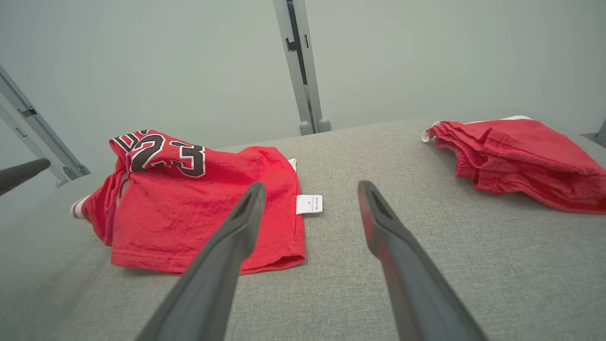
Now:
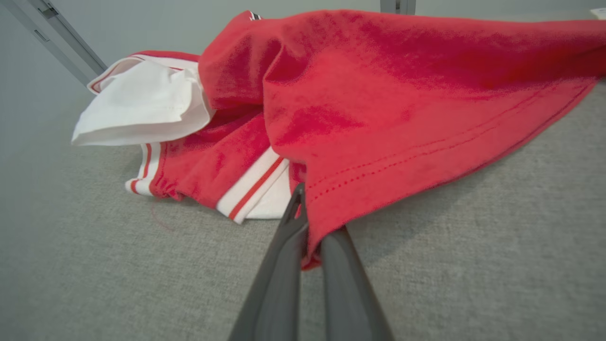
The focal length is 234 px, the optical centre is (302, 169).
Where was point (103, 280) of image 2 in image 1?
[125, 278]
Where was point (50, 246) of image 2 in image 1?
[78, 273]
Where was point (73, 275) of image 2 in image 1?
[102, 282]
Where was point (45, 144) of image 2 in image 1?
[43, 217]
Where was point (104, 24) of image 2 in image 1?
[79, 119]
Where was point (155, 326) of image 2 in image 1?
[161, 287]
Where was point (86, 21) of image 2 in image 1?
[62, 116]
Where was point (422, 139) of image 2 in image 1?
[280, 193]
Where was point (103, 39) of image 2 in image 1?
[75, 130]
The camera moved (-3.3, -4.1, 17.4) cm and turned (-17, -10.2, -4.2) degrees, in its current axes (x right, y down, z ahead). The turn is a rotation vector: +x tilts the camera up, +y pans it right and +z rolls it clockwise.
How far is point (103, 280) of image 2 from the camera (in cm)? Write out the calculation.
Same point in image 1: (125, 278)
Lens distortion: too large to triangulate
Estimated depth ≈ 13.6 cm
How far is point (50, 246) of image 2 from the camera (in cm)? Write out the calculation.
Same point in image 1: (78, 273)
Lens distortion: too large to triangulate
Estimated depth ≈ 16.8 cm
